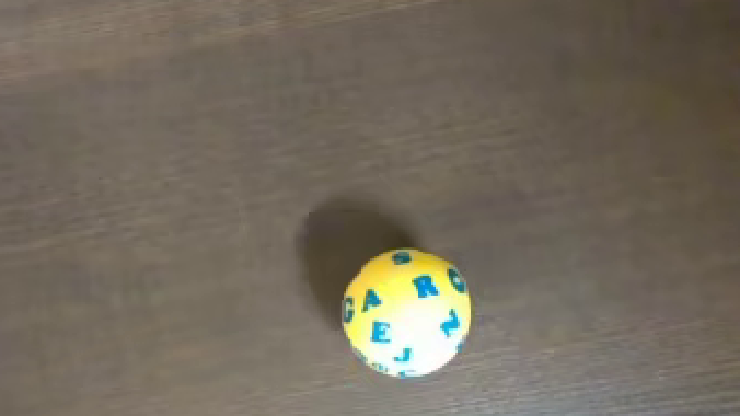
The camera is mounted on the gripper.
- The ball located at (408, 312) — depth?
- 34.2 centimetres
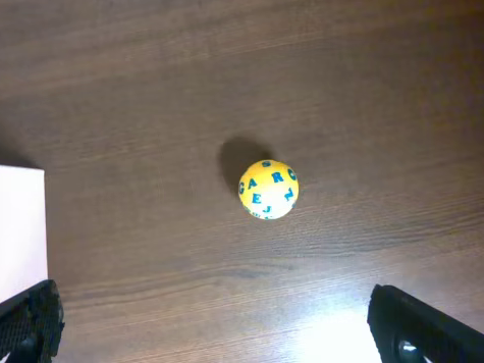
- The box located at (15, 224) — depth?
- 33.7 centimetres
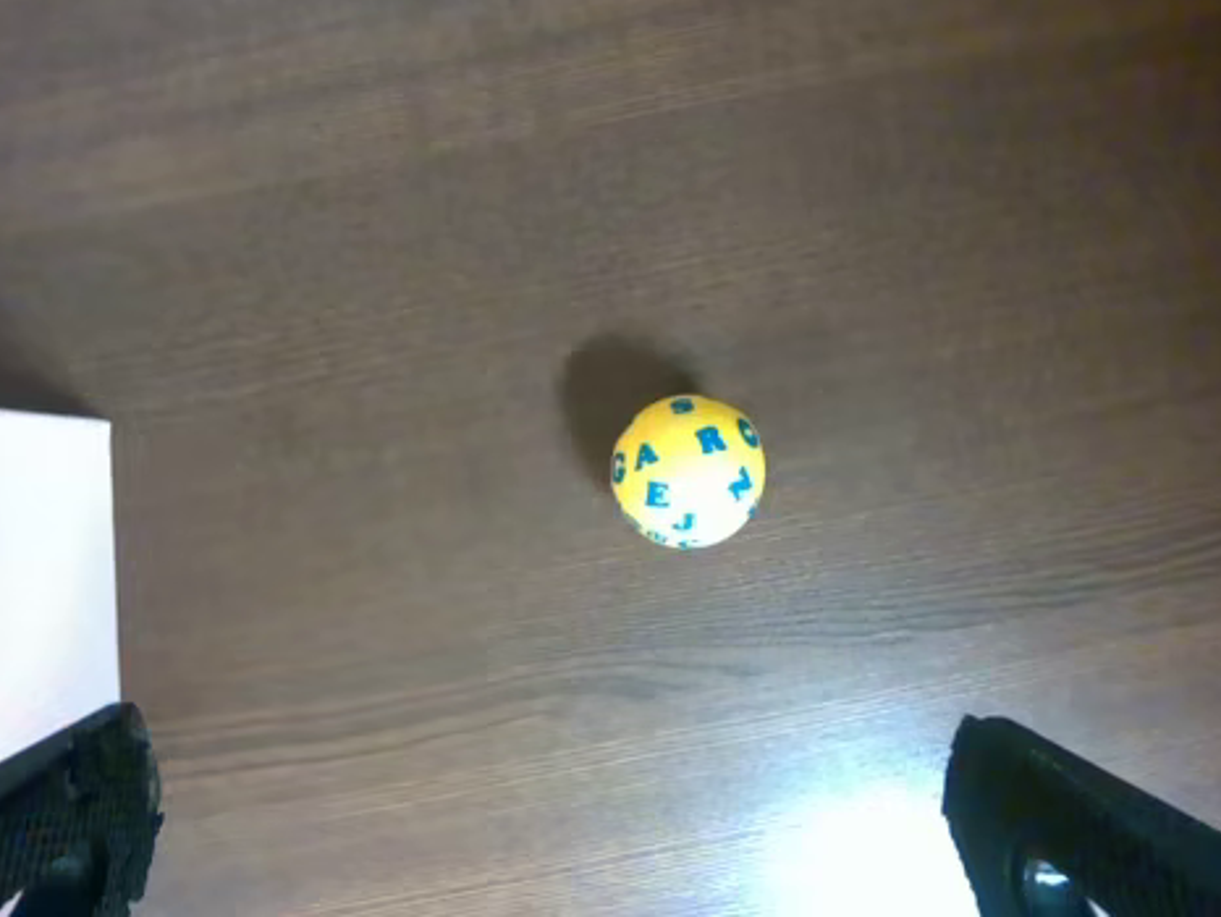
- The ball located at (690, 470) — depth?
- 34.2 centimetres
